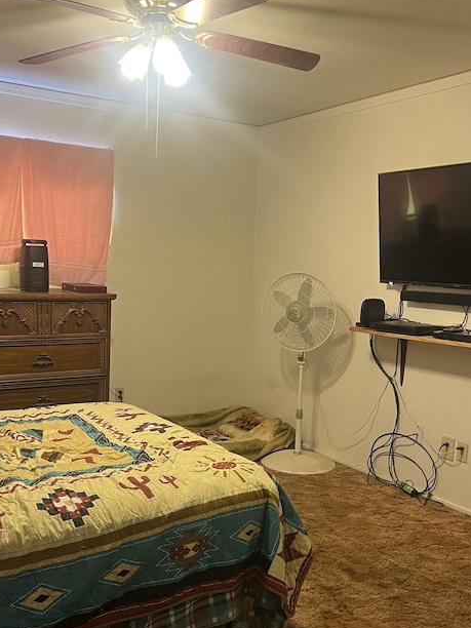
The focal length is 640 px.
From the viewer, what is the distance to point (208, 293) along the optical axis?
4957mm

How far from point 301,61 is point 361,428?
2.53 m

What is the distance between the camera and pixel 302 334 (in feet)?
13.5

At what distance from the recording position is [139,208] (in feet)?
15.0

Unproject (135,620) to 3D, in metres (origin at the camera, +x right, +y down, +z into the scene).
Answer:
(-0.30, 0.93, 1.90)

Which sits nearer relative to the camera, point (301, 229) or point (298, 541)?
point (298, 541)

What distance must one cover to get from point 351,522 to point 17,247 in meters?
2.62

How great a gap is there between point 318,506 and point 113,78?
272cm

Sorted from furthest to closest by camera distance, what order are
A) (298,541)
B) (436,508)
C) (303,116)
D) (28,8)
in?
(303,116), (436,508), (28,8), (298,541)

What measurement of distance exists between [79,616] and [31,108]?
130 inches

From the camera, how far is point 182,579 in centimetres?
195

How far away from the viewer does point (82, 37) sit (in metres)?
3.15

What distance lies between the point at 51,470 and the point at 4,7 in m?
1.97

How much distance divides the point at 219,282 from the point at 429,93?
202 cm

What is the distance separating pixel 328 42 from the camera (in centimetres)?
310

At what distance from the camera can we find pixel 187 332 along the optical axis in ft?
16.0

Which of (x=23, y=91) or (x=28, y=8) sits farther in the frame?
(x=23, y=91)

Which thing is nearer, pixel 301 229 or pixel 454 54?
pixel 454 54

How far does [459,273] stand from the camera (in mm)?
3504

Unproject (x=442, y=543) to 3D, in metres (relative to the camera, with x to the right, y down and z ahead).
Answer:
(1.02, 1.13, 3.15)

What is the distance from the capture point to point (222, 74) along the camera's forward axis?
12.0ft

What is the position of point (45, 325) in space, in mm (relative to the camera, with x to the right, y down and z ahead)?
(-1100, 69, 3701)

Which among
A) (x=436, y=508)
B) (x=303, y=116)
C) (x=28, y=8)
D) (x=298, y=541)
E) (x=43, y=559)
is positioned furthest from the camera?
(x=303, y=116)
